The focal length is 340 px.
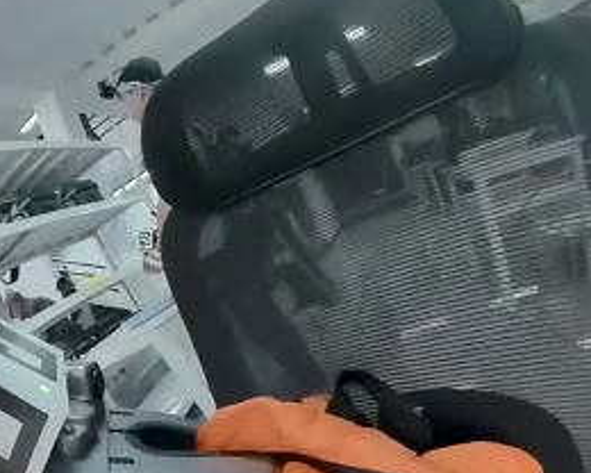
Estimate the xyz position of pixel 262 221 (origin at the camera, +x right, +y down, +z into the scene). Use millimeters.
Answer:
(-36, -16, 392)

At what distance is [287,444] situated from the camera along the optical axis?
181mm

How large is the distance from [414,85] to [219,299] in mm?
303

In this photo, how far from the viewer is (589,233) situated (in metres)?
0.204

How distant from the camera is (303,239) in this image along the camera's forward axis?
369mm

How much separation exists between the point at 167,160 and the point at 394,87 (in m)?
0.231

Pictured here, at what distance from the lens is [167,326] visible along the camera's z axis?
137.3 cm

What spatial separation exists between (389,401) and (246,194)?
0.266m

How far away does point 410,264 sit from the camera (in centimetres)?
30.5

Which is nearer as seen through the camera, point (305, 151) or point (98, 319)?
point (305, 151)

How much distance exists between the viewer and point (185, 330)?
1450mm

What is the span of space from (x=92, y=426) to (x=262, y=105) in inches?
12.10

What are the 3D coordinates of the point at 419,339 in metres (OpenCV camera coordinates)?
(0.115, 0.095, 0.298)

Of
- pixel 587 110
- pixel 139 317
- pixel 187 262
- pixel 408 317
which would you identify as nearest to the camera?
pixel 587 110

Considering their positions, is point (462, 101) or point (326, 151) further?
point (326, 151)

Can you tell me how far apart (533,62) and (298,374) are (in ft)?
1.229

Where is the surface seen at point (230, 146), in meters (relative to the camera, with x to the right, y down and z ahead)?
(-0.067, -0.093, 0.376)

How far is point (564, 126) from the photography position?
0.216m

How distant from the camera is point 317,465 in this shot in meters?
0.171

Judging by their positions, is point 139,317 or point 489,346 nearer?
point 489,346

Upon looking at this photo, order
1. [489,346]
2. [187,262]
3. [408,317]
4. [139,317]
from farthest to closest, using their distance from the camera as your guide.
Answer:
[139,317], [187,262], [408,317], [489,346]

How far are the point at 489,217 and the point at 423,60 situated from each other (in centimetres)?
13.8

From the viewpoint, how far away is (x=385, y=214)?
320 millimetres
